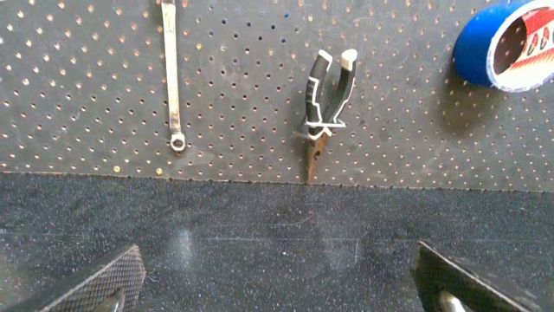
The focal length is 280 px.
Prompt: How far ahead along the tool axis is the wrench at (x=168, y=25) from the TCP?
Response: 239 mm

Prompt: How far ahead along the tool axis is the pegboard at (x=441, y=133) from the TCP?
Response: 299 mm

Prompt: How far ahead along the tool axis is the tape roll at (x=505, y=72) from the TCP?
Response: 279 mm

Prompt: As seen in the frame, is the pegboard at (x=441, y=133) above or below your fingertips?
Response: Above

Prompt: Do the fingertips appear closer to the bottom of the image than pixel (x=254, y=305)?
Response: No

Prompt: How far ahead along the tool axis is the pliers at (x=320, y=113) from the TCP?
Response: 244 mm

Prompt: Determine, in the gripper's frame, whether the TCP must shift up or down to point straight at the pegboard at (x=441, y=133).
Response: Down

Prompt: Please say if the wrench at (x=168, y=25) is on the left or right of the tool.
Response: Left

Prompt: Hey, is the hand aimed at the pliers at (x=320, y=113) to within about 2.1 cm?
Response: No

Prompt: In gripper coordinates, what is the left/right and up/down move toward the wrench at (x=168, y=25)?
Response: Left: 121 mm, up: 67 mm

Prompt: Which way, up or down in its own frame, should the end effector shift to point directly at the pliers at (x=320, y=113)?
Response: Down

